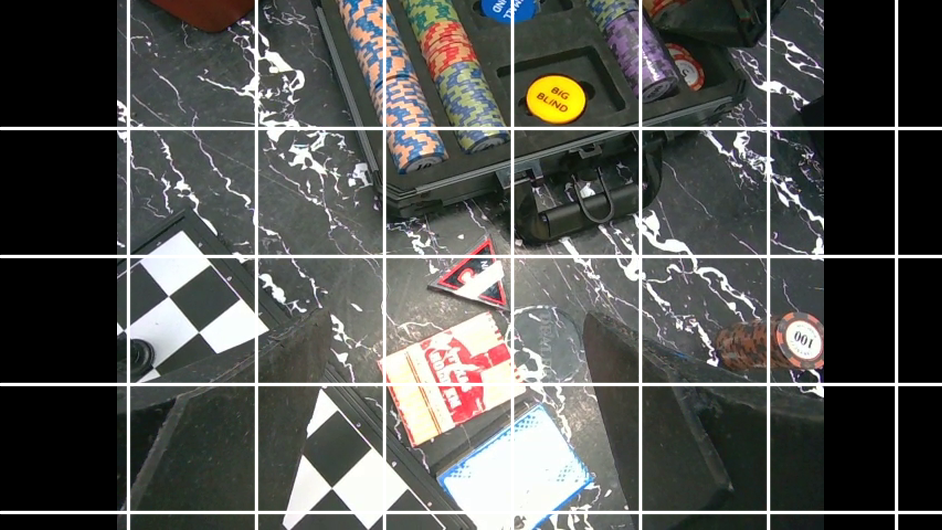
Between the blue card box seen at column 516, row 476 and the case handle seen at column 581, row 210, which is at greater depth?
case handle
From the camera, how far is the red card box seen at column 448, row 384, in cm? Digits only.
31.0
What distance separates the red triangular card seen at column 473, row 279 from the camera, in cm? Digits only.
34.7
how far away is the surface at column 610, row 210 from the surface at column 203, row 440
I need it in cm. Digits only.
33.5
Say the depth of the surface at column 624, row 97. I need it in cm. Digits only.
35.3
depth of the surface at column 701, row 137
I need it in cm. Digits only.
41.5
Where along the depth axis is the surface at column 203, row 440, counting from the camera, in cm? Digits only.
7.6
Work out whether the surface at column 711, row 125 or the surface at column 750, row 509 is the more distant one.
surface at column 711, row 125
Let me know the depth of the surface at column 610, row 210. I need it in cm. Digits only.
35.5
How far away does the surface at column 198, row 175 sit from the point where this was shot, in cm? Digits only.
35.5
